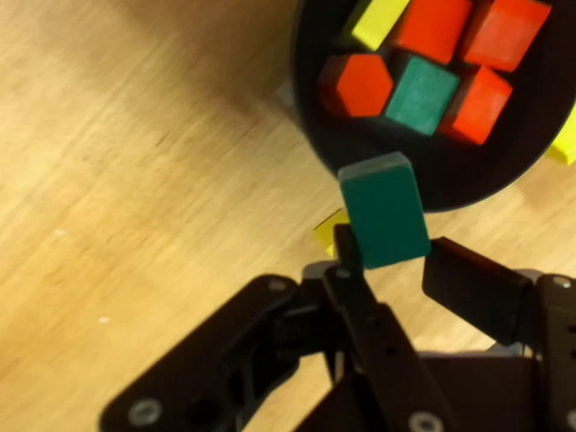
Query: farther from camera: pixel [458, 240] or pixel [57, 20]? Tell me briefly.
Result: Pixel [458, 240].
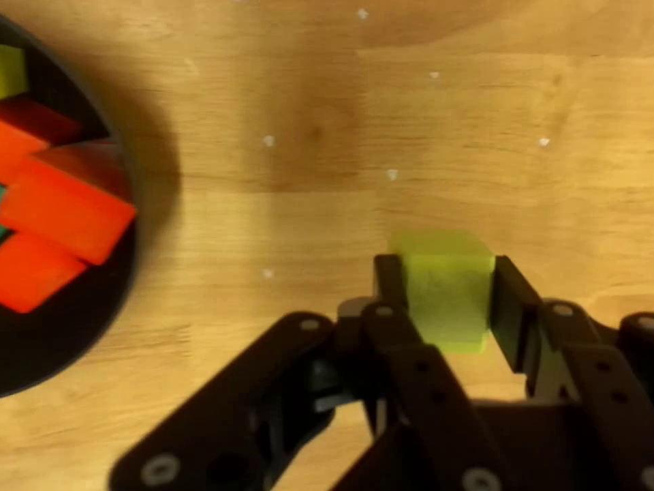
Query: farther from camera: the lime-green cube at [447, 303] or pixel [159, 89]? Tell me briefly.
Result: Pixel [159, 89].
